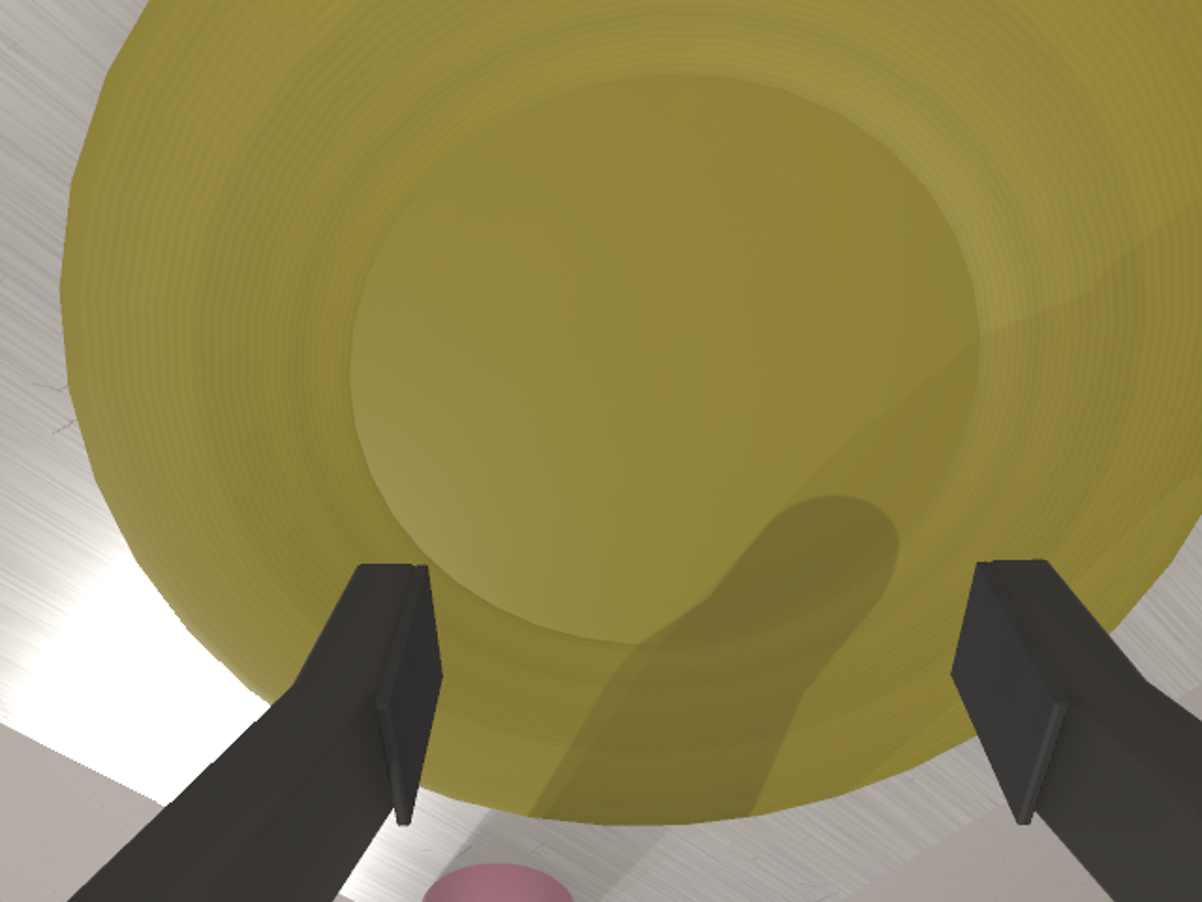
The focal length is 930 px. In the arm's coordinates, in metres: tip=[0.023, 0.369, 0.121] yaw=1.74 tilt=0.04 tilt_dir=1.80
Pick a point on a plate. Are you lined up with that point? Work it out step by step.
Plate: pixel (645, 357)
Going straight down, the gripper lands at: (651, 361)
Gap right in the image: about -0.002 m
Gap up in the image: about 0.001 m
Image right, in the arm's axes = (cos(yaw), sin(yaw)) = (cos(1.74), sin(1.74)) = (-0.168, 0.986)
Image up, in the arm's axes = (-sin(yaw), cos(yaw)) = (-0.986, -0.168)
Move = gap right * image right + gap up * image up = -0.002 * (-0.168, 0.986) + 0.001 * (-0.986, -0.168) = (-0.001, -0.002) m
Target = tip + move = (0.023, 0.369) + (-0.001, -0.002) = (0.022, 0.367) m
Distance to move = sqrt((-0.001)^2 + (-0.002)^2) = 0.002 m
Lined up (within 0.02 m)? 0.002 < 0.02, so yes
